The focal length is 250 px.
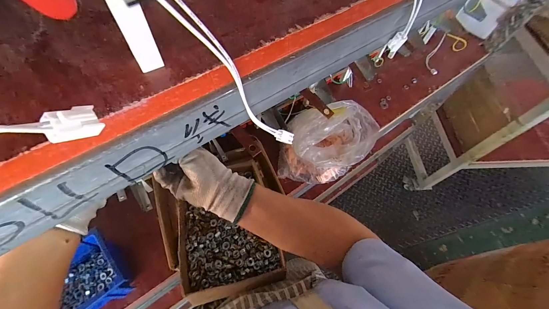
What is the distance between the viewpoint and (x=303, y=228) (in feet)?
1.062

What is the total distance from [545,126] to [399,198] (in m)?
0.835

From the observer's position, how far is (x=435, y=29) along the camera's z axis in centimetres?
72.7

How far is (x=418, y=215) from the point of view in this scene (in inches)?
59.20

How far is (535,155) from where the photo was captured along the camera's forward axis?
5.348 feet

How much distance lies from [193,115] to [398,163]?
1.729 meters

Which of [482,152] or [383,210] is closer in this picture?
[482,152]

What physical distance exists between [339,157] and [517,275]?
74.2 centimetres

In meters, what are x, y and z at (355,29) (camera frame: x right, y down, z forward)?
(0.054, -0.084, 0.165)

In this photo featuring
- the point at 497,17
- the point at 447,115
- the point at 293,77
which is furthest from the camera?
the point at 447,115

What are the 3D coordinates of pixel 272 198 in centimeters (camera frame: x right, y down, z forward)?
(-0.2, 5.9, 33.3)

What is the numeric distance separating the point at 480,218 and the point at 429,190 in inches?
14.69

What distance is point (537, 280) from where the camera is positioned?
71.1 centimetres

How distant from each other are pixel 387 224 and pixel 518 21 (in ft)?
3.679

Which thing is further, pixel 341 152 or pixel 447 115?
pixel 447 115

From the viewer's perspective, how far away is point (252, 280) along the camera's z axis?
13.37 inches

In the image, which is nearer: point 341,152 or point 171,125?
point 171,125

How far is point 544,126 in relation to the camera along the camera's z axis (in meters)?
1.338

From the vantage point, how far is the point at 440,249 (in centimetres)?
143.6

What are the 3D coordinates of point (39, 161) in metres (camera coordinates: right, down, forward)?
(-0.093, 0.003, 0.097)

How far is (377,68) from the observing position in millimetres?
713

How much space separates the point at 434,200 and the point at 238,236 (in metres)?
1.576

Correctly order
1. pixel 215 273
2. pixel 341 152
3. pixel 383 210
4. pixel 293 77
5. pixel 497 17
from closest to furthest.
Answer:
pixel 293 77
pixel 215 273
pixel 341 152
pixel 497 17
pixel 383 210
